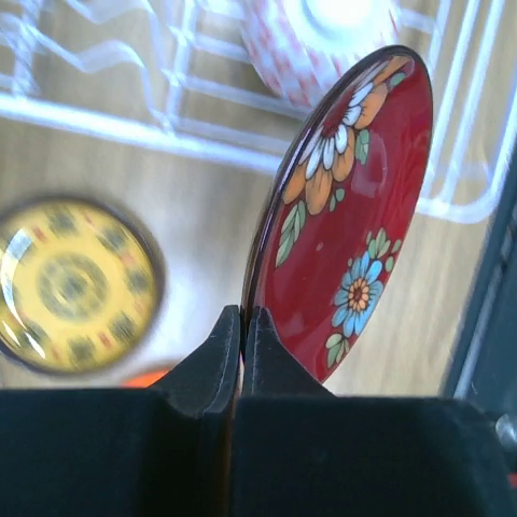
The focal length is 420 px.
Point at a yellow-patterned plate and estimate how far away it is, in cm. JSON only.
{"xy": [66, 284], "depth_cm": 34.8}
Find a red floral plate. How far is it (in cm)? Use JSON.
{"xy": [339, 210], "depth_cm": 18.9}
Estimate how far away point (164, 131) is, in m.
0.342
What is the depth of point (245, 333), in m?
0.121
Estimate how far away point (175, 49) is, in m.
0.334
